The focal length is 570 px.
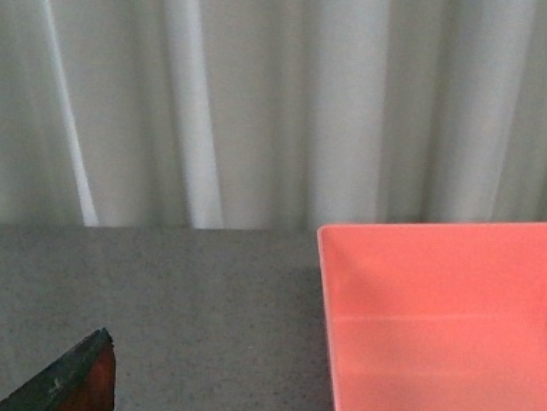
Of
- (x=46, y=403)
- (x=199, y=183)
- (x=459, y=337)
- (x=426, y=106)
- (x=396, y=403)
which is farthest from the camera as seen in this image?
(x=199, y=183)

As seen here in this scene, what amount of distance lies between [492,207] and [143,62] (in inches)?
17.42

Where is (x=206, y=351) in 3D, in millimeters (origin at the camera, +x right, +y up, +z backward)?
(-62, -135, -524)

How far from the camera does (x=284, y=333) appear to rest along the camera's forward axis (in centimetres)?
54.4

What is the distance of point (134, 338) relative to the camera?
544 mm

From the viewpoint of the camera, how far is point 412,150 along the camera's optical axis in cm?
67.9

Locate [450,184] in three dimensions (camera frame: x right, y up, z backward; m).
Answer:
(0.214, 0.025, -0.680)

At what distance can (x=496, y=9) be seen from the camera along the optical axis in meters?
0.563

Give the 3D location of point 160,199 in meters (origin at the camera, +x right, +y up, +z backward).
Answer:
(-0.148, 0.008, -0.755)

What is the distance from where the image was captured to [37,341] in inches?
21.41

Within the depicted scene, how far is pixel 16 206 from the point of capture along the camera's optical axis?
761 mm

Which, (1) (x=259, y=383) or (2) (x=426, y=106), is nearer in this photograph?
(1) (x=259, y=383)

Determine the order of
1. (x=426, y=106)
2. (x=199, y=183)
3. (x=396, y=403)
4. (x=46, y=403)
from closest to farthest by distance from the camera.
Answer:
(x=46, y=403), (x=396, y=403), (x=426, y=106), (x=199, y=183)

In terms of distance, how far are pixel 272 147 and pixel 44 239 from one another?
0.303 meters

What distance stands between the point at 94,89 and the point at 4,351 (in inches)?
11.81

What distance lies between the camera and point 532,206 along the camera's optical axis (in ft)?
2.322

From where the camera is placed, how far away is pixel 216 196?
28.04 inches

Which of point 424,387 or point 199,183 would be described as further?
point 199,183

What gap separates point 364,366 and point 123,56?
0.431 meters

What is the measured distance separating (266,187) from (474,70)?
0.279 metres

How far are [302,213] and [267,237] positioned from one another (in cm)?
6.1

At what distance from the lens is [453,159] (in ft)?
2.175

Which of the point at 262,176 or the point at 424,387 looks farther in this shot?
the point at 262,176
